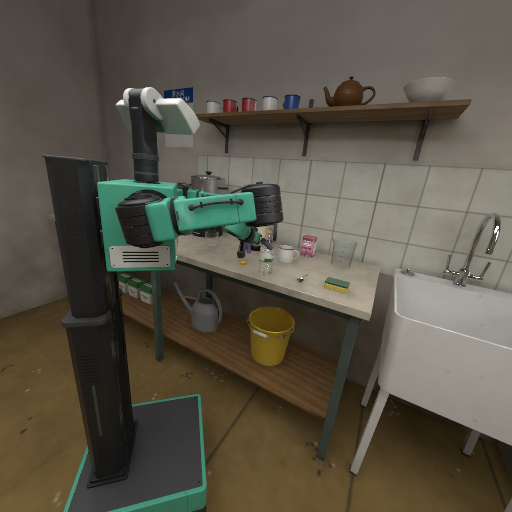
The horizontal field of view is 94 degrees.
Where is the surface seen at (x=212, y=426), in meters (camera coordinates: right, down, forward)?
(-0.231, 0.906, 1.269)

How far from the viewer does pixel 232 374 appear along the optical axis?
1.61 metres

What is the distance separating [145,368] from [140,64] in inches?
90.96

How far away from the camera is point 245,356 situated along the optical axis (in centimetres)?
149.3

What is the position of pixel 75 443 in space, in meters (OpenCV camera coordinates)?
(-0.860, 0.893, 1.138)

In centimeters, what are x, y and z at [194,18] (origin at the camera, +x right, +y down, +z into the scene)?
(-41.1, -158.5, 159.4)

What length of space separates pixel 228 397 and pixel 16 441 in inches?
39.88

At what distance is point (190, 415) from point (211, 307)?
69.1 centimetres

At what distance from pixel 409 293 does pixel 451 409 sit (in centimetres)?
53.0

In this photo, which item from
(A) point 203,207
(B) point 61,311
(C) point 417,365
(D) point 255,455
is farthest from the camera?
(B) point 61,311

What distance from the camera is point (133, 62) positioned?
193.8cm

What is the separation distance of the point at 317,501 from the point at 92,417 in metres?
0.97

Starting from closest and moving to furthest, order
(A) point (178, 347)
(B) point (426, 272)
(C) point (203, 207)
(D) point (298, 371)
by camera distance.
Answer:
(C) point (203, 207)
(B) point (426, 272)
(D) point (298, 371)
(A) point (178, 347)

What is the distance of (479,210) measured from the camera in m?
1.12

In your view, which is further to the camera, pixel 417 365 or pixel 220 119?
pixel 220 119

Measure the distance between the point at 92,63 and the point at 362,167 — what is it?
2.50m

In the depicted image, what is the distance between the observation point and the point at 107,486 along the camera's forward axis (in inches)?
31.71

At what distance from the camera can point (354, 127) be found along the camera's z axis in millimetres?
1291

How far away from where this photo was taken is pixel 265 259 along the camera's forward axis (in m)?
1.07

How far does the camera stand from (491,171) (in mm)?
1067

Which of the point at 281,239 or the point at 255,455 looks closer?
the point at 255,455

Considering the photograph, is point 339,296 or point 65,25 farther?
point 65,25

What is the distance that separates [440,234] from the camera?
3.968 ft
